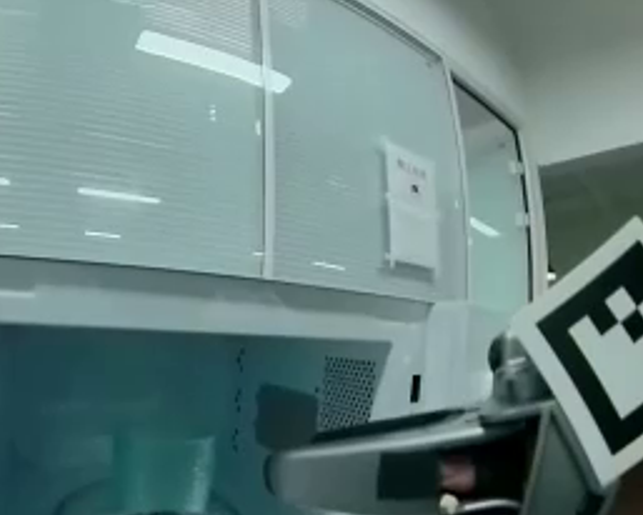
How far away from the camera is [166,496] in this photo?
197mm

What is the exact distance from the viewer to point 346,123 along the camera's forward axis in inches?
54.63

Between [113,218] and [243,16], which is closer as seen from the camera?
[113,218]

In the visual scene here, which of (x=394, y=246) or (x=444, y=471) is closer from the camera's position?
(x=444, y=471)

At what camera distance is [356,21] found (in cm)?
158.5

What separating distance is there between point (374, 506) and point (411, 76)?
1.885m

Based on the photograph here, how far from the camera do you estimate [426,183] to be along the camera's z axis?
65.05 inches

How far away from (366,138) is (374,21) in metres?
0.647

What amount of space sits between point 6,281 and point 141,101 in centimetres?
92.8

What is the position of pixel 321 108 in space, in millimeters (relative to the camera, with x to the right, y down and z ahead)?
(20, -494, 1318)

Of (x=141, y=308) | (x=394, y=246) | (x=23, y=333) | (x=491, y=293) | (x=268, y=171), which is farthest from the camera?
(x=491, y=293)

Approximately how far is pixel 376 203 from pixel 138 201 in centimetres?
84.0

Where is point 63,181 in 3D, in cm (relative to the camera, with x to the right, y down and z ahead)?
(-56.4, -20.4, 73.5)

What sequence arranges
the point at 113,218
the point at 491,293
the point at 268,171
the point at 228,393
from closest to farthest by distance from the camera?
the point at 228,393 < the point at 113,218 < the point at 268,171 < the point at 491,293

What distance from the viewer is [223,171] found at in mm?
1026

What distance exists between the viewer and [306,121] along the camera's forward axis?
1.260 metres

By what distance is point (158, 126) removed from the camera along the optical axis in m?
0.921

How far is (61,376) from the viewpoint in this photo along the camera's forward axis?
1.096ft

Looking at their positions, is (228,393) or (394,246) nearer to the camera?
(228,393)

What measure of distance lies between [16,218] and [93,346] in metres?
0.525

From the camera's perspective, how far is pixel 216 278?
20.5 centimetres

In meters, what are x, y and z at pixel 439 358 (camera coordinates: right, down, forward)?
(0.094, 0.075, 0.308)

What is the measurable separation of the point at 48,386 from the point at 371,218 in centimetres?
119.5
